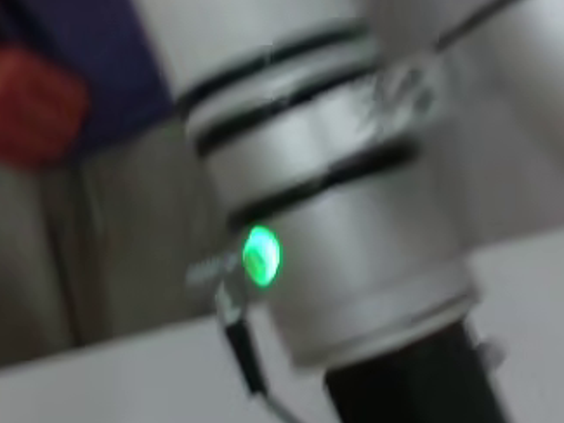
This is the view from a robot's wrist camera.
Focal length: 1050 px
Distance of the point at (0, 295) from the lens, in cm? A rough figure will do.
Depth: 91cm.
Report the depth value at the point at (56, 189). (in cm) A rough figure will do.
About 91cm.
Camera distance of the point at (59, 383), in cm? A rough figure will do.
I'd estimate 70cm.
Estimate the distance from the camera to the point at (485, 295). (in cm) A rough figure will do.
It's about 73cm away.
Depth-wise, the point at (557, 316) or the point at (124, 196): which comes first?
The nearer one is the point at (557, 316).
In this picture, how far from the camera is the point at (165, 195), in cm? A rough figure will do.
Approximately 92cm.
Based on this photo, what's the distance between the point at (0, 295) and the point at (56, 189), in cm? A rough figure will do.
The distance is about 10cm.
